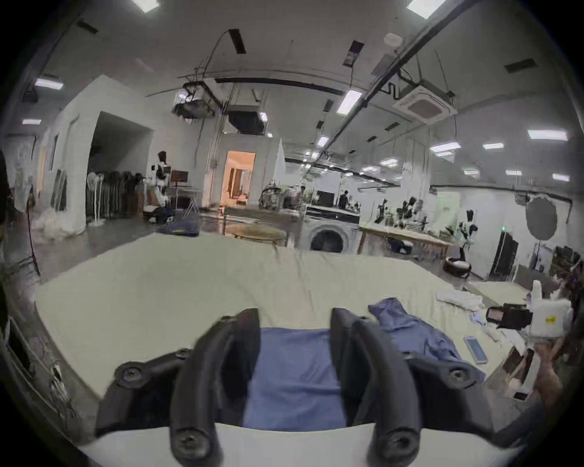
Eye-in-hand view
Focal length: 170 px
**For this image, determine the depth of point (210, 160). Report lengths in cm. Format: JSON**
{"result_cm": 556.0}

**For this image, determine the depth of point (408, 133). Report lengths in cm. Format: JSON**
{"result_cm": 491.6}

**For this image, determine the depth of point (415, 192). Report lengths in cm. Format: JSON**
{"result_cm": 578.1}

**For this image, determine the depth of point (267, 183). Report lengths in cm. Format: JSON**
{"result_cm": 639.3}

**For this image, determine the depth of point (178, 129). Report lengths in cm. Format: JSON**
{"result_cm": 419.7}

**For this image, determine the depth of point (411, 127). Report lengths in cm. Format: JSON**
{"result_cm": 541.5}

